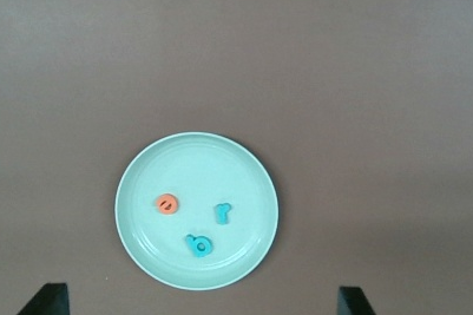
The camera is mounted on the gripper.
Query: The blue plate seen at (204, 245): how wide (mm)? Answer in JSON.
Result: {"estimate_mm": 197}
